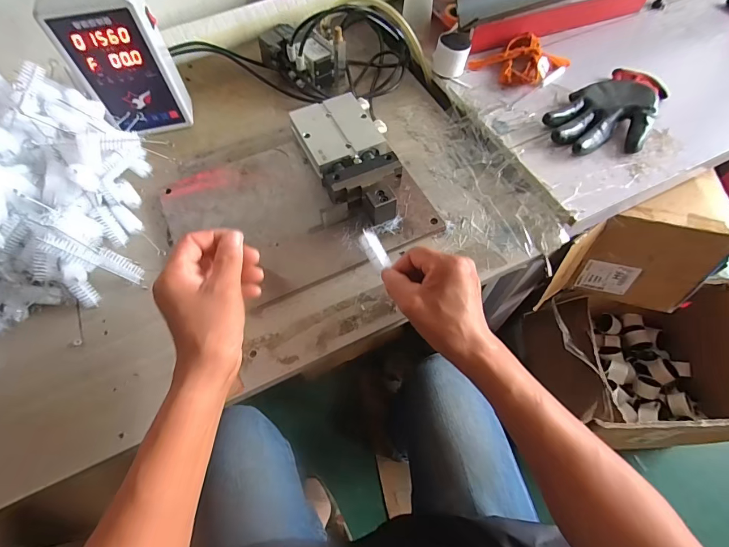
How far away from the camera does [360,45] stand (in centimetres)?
67.7

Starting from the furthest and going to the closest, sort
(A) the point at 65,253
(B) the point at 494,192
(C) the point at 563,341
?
(C) the point at 563,341, (B) the point at 494,192, (A) the point at 65,253

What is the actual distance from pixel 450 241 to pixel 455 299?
157 millimetres

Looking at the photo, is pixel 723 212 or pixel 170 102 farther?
pixel 723 212

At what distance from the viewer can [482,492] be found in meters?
0.45

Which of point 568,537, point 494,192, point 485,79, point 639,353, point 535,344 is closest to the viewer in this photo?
point 568,537

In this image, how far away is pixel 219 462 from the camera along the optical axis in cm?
45.8

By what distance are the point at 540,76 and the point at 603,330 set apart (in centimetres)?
72.7

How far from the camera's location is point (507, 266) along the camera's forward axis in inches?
18.00

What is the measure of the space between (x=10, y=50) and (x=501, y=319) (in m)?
1.06

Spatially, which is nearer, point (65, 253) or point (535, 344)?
point (65, 253)

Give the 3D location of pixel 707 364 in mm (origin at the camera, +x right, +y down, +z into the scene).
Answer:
(807, 215, 891)

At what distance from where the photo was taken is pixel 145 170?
50.4 cm

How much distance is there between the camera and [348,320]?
0.42 metres

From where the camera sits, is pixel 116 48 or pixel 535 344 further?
pixel 535 344

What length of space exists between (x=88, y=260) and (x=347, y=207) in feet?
0.96

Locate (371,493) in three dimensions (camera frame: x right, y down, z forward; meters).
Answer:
(0.018, 0.563, 0.969)

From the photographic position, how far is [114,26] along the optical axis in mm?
449

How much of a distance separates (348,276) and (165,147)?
35.3cm

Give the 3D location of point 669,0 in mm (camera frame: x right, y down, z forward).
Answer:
(553, -495, 687)

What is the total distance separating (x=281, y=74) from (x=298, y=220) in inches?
11.21

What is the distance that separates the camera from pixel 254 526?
427mm

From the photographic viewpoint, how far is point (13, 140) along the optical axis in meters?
0.43
